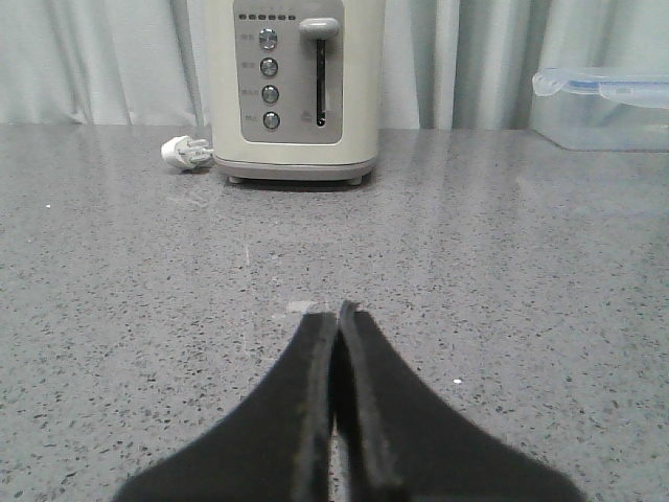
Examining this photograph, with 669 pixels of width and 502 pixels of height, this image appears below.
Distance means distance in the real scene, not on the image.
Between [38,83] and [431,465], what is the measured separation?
29.47 inches

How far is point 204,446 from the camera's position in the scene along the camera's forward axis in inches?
2.59

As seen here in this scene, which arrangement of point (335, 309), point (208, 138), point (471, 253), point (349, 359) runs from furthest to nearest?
point (208, 138) → point (471, 253) → point (335, 309) → point (349, 359)

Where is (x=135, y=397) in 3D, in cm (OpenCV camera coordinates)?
(-8.4, 7.2, 21.7)

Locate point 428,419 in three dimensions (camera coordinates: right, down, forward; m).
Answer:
(0.013, 0.027, 0.073)

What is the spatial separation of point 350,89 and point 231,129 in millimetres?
104

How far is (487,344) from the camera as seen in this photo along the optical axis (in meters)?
0.252

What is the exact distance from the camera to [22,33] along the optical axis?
2.088ft

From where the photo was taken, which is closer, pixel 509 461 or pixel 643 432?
pixel 509 461

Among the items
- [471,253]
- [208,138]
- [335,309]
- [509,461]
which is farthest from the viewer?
[208,138]

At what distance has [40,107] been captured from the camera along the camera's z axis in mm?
674

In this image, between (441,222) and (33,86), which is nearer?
(441,222)

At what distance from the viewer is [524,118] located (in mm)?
706

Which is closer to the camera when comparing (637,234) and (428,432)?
(428,432)

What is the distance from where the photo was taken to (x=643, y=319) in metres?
0.275

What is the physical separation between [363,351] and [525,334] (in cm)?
19.0

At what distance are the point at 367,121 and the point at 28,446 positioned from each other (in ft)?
1.068

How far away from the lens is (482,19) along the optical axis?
64.9 cm

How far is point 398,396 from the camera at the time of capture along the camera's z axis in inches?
3.12

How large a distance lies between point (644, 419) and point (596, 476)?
0.042 meters

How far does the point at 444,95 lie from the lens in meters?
0.668

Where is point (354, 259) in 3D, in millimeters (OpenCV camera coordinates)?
(13, 21, 333)

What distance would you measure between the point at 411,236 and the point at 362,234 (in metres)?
0.035
